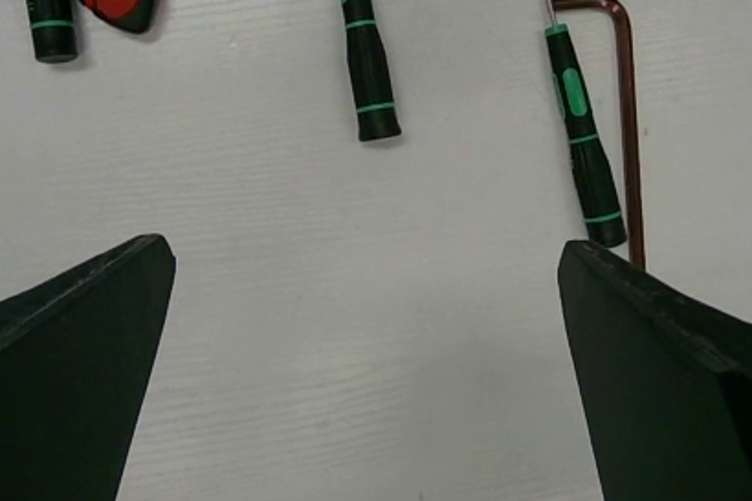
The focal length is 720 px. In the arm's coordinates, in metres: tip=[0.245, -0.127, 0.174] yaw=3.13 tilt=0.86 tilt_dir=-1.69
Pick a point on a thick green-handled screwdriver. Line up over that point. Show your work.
Thick green-handled screwdriver: pixel (367, 54)
Going straight down, the gripper lands at: (331, 199)
Gap right in the picture ~ 0.013 m
Gap up in the picture ~ 0.060 m
Picture right, in the arm's axes = (cos(yaw), sin(yaw)) = (cos(3.13), sin(3.13)) = (-1.000, 0.012)
Picture up, in the arm's axes = (-sin(yaw), cos(yaw)) = (-0.012, -1.000)
Move = gap right * picture right + gap up * picture up = 0.013 * (-1.000, 0.012) + 0.060 * (-0.012, -1.000) = (-0.014, -0.060) m
Target = tip + move = (0.245, -0.127) + (-0.014, -0.060) = (0.231, -0.187) m
Length of the move = sqrt((-0.014)**2 + (-0.060)**2) = 0.062 m
Lined up to begin with (within 0.02 m)? 0.062 >= 0.02, so no
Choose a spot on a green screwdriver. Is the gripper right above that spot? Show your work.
Green screwdriver: pixel (591, 167)
Going straight down, the gripper lands at: (331, 199)
Gap right in the picture ~ 0.109 m
Gap up in the picture ~ 0.013 m
Picture right, in the arm's axes = (cos(yaw), sin(yaw)) = (cos(3.13), sin(3.13)) = (-1.000, 0.012)
Picture up, in the arm's axes = (-sin(yaw), cos(yaw)) = (-0.012, -1.000)
Move = gap right * picture right + gap up * picture up = 0.109 * (-1.000, 0.012) + 0.013 * (-0.012, -1.000) = (-0.109, -0.012) m
Target = tip + move = (0.245, -0.127) + (-0.109, -0.012) = (0.136, -0.139) m
Length of the move = sqrt((-0.109)**2 + (-0.012)**2) = 0.110 m
Lined up (within 0.02 m)? 0.110 >= 0.02, so no
